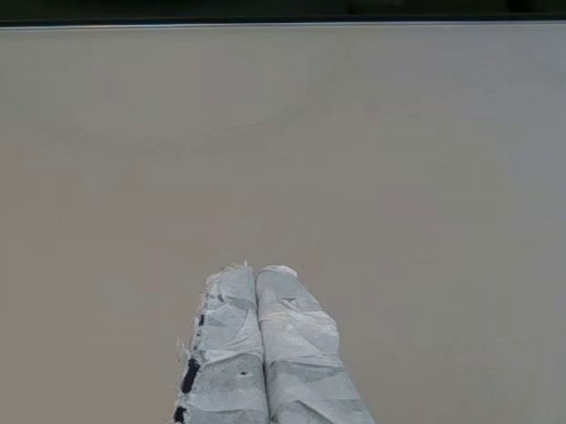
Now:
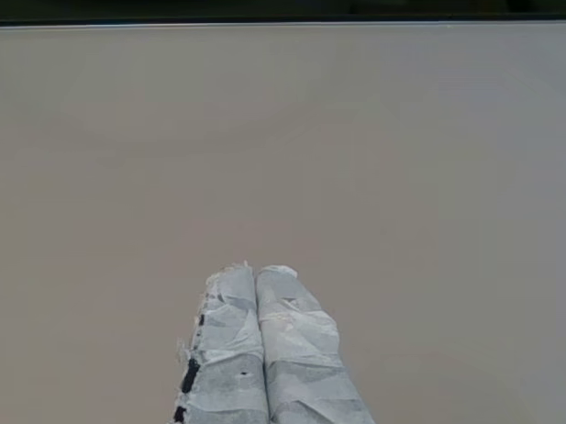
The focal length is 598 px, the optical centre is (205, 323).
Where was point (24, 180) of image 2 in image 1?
[25, 180]
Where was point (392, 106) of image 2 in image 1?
[392, 106]
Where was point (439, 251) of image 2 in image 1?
[440, 251]
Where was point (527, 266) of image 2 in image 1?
[527, 266]
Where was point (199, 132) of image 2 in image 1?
[199, 132]
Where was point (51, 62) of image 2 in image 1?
[52, 63]
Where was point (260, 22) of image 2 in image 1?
[260, 22]
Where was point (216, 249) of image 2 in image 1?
[216, 249]
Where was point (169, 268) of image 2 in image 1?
[170, 268]
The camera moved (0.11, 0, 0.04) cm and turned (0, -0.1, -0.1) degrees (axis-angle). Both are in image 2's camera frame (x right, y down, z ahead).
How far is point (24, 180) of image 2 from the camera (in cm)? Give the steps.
In image 1: (25, 180)
Lens distortion: small
Corrected for the turn = (25, 180) rotated by (0, 0.1, 0.1) degrees = (26, 180)
Disparity in x = 26 - 24 = 2 px, too small to triangulate
Depth by eye: about 31.4 cm
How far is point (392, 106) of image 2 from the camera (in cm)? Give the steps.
In image 1: (392, 106)
Lens distortion: small
Corrected for the turn = (392, 106) rotated by (0, 0.1, 0.1) degrees = (394, 106)
Disparity in x = 394 - 392 = 2 px, too small to triangulate
Depth by eye: about 33.3 cm
